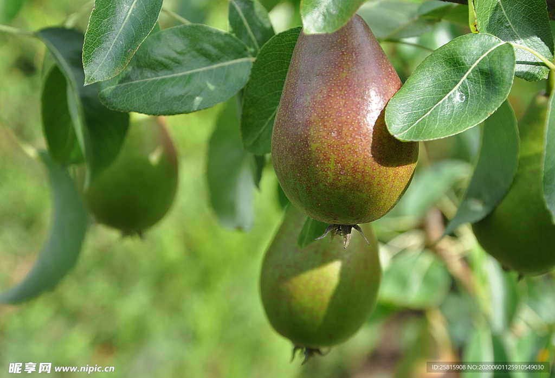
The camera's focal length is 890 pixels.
Let me know how far beyond the red-blushed pear at <340, 128> the green leaf at <180, 72> sits along the viewing direction. -> Approximately 6.3 cm
does the green pear at <319, 285> sit further than 20 cm away from the lens -> Yep
Tell me how far it is between the green pear at <319, 285> and the green leaf at <180, 72>. -> Approximately 14.5 cm
Does the gap between the lens and the spot at pixel <449, 98> exceed 47 cm? -> Nope
How far away from the viewer does the spot at pixel <500, 170> sit? -> Approximately 45.3 cm
The spot at pixel <500, 170> is how far from the spot at pixel <449, 98>? -> Approximately 11.1 cm
